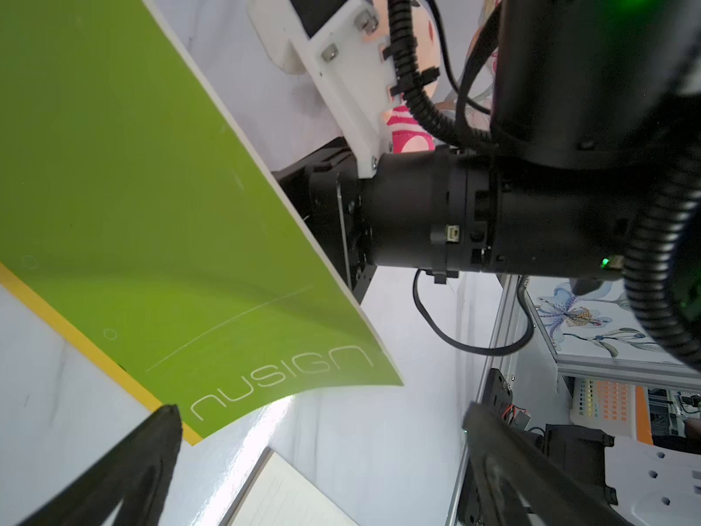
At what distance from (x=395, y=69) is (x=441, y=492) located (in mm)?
409

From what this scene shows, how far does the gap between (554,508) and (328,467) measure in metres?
0.226

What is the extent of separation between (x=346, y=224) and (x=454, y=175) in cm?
5.0

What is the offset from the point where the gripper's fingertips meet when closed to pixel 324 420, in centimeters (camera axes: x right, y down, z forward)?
(-1.4, 7.8, 15.8)

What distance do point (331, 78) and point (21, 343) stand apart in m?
0.189

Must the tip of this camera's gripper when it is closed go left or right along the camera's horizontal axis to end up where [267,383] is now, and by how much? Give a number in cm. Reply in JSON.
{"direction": "left", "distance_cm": 3.4}

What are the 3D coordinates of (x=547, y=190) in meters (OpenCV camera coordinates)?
(0.074, -0.026, 0.118)

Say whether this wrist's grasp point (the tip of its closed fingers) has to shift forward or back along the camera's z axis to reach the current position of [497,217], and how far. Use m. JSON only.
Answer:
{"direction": "forward", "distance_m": 0.027}

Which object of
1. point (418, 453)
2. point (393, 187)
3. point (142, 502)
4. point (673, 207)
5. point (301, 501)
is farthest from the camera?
point (418, 453)

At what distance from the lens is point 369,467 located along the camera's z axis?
11.12 inches

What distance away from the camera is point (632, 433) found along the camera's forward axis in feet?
2.193

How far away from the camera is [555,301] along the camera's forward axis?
63.7cm

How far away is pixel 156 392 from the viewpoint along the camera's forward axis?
16.3 centimetres

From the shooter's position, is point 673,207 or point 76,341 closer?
point 673,207

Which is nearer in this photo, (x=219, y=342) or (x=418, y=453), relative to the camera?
(x=219, y=342)

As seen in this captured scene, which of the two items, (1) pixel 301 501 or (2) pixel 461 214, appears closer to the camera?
(2) pixel 461 214

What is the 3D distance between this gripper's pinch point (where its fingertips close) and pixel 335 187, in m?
0.079

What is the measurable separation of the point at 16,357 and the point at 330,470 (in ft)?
0.738

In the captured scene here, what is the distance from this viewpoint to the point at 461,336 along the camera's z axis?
0.434 metres

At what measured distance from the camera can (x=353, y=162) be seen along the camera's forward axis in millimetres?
134

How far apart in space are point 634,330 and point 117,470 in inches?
31.32

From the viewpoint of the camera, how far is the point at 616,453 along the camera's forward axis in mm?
318

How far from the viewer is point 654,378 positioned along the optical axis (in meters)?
0.626

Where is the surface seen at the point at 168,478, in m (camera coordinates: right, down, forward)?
(-0.055, 0.060, 0.084)

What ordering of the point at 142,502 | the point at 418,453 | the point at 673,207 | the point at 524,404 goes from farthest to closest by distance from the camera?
the point at 524,404
the point at 418,453
the point at 673,207
the point at 142,502

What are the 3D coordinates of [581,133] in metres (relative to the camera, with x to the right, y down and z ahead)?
(0.071, -0.038, 0.097)

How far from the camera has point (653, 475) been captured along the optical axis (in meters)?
0.294
